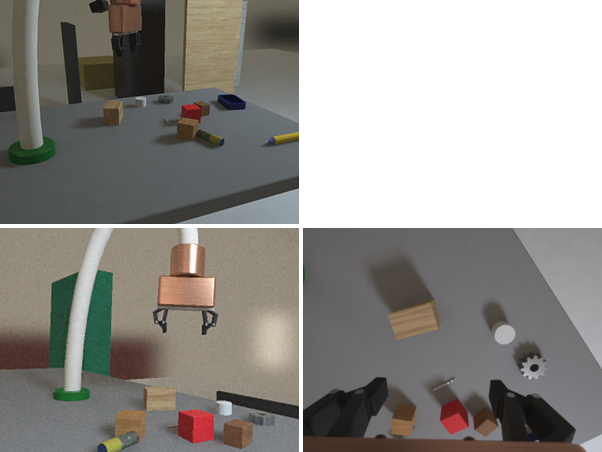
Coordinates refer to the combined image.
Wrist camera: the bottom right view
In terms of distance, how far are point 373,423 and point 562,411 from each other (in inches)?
15.54

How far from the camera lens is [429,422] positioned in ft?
1.13

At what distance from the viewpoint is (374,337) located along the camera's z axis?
28.5 centimetres

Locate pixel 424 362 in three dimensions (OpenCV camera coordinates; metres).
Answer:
(-0.052, 0.041, 0.298)

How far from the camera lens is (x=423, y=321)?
0.23 metres

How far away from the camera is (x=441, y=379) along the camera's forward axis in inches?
12.15

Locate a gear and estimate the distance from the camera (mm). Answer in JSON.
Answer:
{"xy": [534, 369], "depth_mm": 286}

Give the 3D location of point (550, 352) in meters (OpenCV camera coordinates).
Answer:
(0.173, 0.021, 0.284)

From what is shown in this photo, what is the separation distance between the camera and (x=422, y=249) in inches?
9.35

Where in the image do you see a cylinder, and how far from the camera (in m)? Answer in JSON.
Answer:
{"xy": [503, 332], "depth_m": 0.251}

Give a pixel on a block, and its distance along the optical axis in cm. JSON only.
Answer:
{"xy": [454, 416], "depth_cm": 28.8}

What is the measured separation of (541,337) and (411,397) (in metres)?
0.27

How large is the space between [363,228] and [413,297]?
0.379 feet

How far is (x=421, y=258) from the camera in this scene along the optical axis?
0.24 m

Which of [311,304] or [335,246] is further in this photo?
[311,304]

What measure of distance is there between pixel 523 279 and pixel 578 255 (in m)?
0.80

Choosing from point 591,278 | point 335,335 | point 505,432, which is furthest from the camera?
point 591,278

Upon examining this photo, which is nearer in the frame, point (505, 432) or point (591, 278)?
point (505, 432)

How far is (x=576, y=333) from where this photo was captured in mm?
272

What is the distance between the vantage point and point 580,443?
1.150 feet
